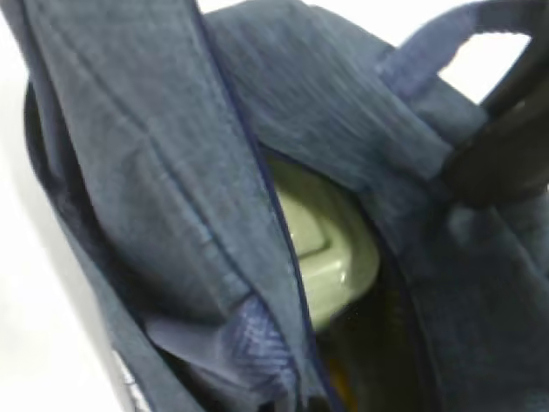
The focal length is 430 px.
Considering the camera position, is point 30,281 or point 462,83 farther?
point 462,83

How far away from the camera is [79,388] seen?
0.269 meters

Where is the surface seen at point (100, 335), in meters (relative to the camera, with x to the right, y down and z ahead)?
(-0.112, 0.083, 0.280)

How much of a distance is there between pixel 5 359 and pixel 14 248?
0.223 ft

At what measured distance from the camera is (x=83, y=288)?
285 mm

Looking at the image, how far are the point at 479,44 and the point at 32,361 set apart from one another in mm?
561

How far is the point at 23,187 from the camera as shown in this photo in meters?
0.293

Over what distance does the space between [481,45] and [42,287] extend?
535 mm

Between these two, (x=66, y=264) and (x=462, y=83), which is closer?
(x=66, y=264)

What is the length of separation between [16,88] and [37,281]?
0.470 feet

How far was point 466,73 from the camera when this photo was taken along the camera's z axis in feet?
1.634

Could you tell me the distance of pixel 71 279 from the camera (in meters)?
0.283

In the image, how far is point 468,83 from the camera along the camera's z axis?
49.2 cm

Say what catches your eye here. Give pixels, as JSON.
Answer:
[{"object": "pale green lunch box", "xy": [331, 249]}, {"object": "bag", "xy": [153, 196]}]

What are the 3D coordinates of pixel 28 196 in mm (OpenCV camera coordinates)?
(-166, -7, 292)

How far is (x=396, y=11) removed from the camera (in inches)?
19.49

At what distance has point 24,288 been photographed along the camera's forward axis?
0.275 m
